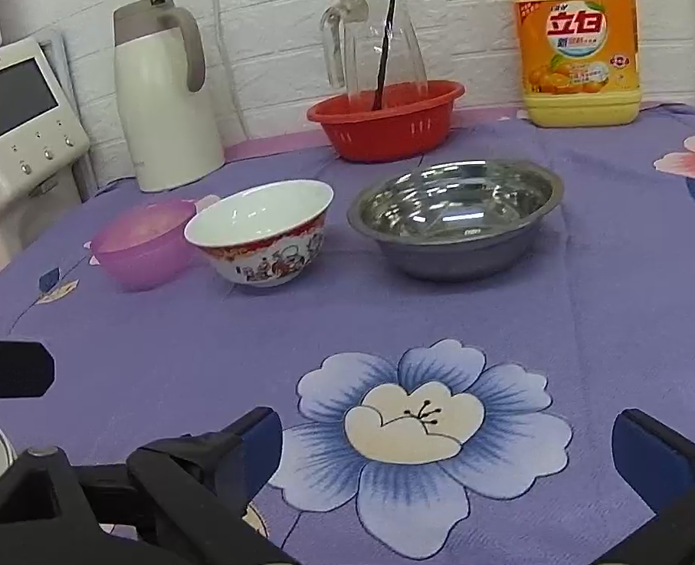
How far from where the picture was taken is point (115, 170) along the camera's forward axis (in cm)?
90.7

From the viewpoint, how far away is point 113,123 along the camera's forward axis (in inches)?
34.11

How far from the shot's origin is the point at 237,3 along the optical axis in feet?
2.42

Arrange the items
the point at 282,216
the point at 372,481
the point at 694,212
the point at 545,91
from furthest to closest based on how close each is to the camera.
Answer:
the point at 545,91 > the point at 282,216 > the point at 694,212 > the point at 372,481

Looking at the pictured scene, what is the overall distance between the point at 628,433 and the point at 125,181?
2.801 feet

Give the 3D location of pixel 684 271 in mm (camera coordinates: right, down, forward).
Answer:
(207, -7, 309)

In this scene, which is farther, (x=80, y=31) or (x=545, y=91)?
(x=80, y=31)

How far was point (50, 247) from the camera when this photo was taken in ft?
2.10

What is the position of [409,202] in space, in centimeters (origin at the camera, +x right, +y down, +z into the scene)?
(4.6, -5.9, 42.1)

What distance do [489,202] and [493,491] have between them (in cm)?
24.1

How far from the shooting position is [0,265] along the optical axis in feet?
2.48

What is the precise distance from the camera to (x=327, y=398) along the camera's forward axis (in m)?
0.29

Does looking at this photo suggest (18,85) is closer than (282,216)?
No

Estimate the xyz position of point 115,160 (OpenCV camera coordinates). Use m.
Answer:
(-0.399, -0.199, 0.898)

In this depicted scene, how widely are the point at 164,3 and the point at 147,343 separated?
50.0 cm

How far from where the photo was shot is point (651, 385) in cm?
23.8

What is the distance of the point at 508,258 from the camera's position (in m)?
0.35

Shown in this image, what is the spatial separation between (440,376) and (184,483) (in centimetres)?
21.6

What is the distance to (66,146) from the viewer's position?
809 mm

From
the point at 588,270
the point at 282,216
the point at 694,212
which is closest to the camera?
the point at 588,270

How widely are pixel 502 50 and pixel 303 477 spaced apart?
638 millimetres

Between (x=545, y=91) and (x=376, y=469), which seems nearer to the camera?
(x=376, y=469)

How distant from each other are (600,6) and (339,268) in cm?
42.5
